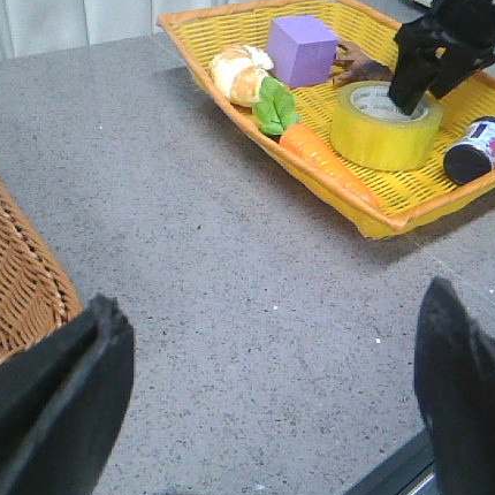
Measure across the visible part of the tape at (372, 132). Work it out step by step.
Real size ≈ 10.1 cm
Opposite edges: (334, 111), (431, 141)
Size in pixels = √((431 − 334)² + (141 − 111)²) = 102 px
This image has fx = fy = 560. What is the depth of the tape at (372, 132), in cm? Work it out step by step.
Distance from the camera = focal length × real size ÷ size in pixels = 560 × 10.1 ÷ 102 = 55.5 cm
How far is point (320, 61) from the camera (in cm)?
67.1
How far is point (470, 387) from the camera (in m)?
0.09
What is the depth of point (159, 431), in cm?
34.6
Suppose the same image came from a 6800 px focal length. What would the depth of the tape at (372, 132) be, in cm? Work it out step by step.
Distance from the camera = focal length × real size ÷ size in pixels = 6800 × 10.1 ÷ 102 = 673.3 cm
